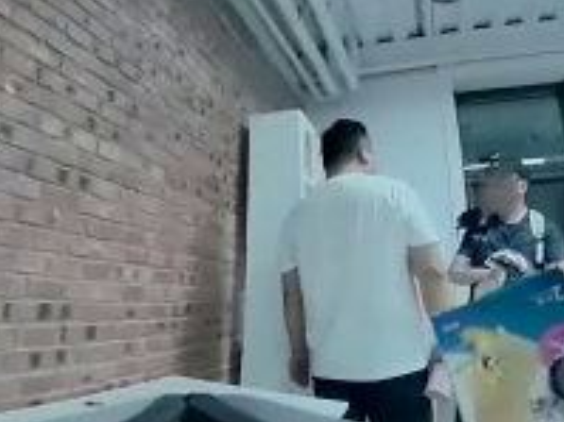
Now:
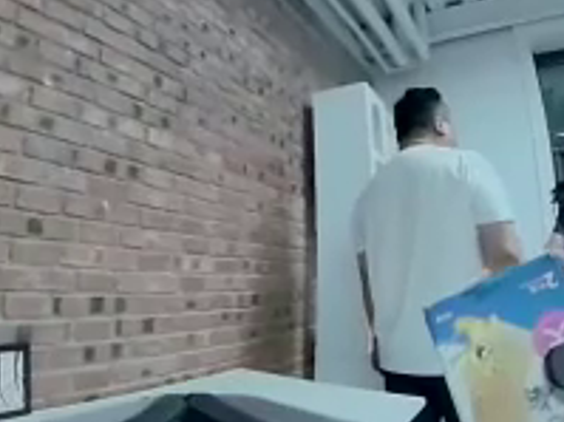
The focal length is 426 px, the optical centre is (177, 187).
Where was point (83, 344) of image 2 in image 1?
[30, 349]
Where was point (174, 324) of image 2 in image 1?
[114, 331]
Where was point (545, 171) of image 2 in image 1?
[458, 200]
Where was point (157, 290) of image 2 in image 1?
[100, 298]
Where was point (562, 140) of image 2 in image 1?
[470, 173]
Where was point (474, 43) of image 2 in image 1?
[400, 79]
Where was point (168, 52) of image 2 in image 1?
[122, 67]
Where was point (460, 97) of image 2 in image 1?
[383, 129]
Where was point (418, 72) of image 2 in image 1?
[346, 102]
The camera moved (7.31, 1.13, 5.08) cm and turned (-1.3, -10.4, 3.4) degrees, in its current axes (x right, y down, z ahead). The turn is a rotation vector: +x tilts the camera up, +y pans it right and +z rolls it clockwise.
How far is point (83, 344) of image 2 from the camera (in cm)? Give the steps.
In image 1: (30, 349)
Lens distortion: too large to triangulate
Estimated depth: about 97.8 cm
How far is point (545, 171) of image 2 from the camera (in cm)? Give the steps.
In image 1: (458, 200)
Lens distortion: too large to triangulate
Estimated depth: about 217.5 cm
